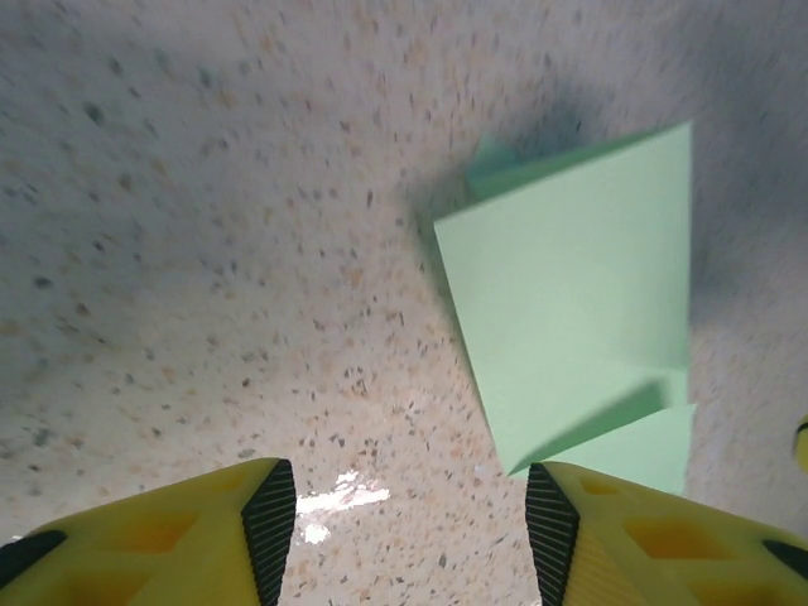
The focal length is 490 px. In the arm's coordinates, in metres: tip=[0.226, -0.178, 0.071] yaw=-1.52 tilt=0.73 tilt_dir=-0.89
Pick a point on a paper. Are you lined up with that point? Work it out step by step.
Paper: at (576, 291)
Spot straight below the gripper: (290, 408)
Error right in the picture ~ 0.098 m
Error up in the picture ~ 0.033 m
Picture right, in the arm's axes = (cos(yaw), sin(yaw)) = (cos(-1.52), sin(-1.52)) = (0.051, -0.999)
Picture up, in the arm's axes = (-sin(yaw), cos(yaw)) = (0.999, 0.051)
Move = error right * picture right + error up * picture up = 0.098 * (0.051, -0.999) + 0.033 * (0.999, 0.051) = (0.038, -0.096) m
Goal = tip + move = (0.226, -0.178) + (0.038, -0.096) = (0.264, -0.274) m
Distance to move = sqrt(0.038**2 + (-0.096)**2) = 0.103 m
Lined up (within 0.02 m)? 0.103 >= 0.02, so no
